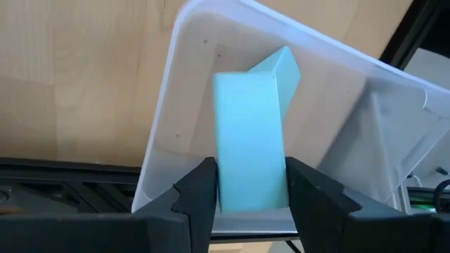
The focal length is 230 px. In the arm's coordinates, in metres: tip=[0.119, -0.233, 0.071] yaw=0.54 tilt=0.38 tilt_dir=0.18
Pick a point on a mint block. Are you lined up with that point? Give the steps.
Mint block: pixel (249, 137)
Going straight down, the gripper lands at: (248, 168)
Gap right in the image ≈ -0.002 m
Gap up in the image ≈ 0.021 m
Image right, in the arm's axes = (cos(yaw), sin(yaw)) = (cos(0.54), sin(0.54)) = (0.858, 0.514)
Image up, in the arm's axes = (-sin(yaw), cos(yaw)) = (-0.514, 0.858)
Move = gap right × image right + gap up × image up = -0.002 × (0.858, 0.514) + 0.021 × (-0.514, 0.858) = (-0.013, 0.017) m
Target = tip + move = (0.119, -0.233) + (-0.013, 0.017) = (0.106, -0.216) m
Distance to move = √((-0.013)² + 0.017²) = 0.021 m
Lined up (within 0.02 m)? 0.021 ≥ 0.02, so no
